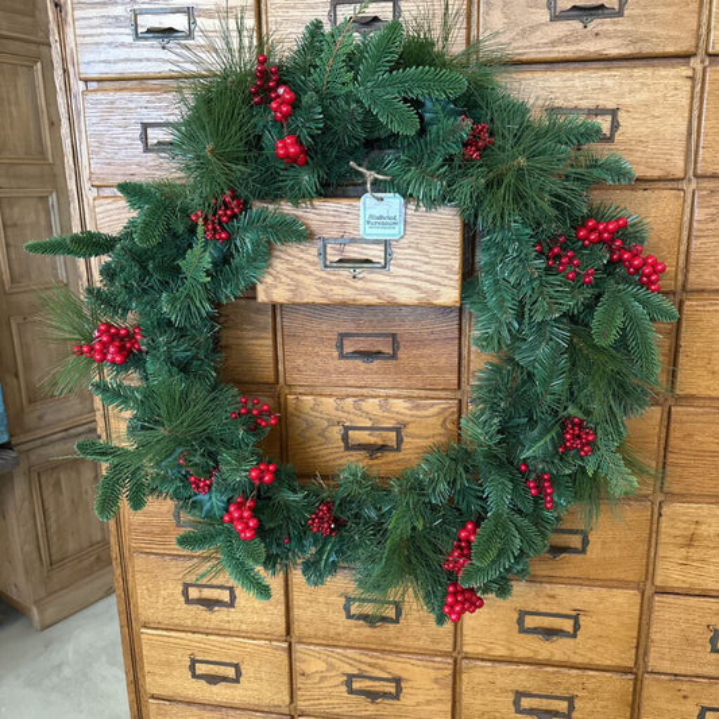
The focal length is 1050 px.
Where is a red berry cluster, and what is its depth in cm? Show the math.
Position in the image: (111, 344)
Endpoints: (73, 352), (140, 337)
Size in the image = √((140 - 73)² + (352 - 337)²) = 69 px
Real size ≈ 7.9 cm
Depth = focal length · real size / size in the image = 1050 · 7.9 / 69 = 120.2 cm
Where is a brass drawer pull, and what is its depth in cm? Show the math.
Position in the image: (356, 261)
Endpoints: (317, 252), (391, 258)
Size in the image = √((391 - 317)² + (258 - 252)²) = 74 px
Real size ≈ 8.4 cm
Depth = focal length · real size / size in the image = 1050 · 8.4 / 74 = 119.2 cm
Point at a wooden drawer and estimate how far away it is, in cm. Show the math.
Position in the image: (371, 286)
Endpoints: (269, 267), (460, 256)
Size in the image = √((460 - 269)² + (267 - 256)²) = 191 px
Real size ≈ 21.5 cm
Depth = focal length · real size / size in the image = 1050 · 21.5 / 191 = 118.2 cm
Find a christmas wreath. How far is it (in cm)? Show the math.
Position in the image: (518, 305)
Endpoints: (27, 246), (658, 370)
Size in the image = √((658 - 27)² + (370 - 246)²) = 643 px
Real size ≈ 72.0 cm
Depth = focal length · real size / size in the image = 1050 · 72.0 / 643 = 117.6 cm
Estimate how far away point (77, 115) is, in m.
1.27
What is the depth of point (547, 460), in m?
1.19
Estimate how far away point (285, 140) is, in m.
1.13
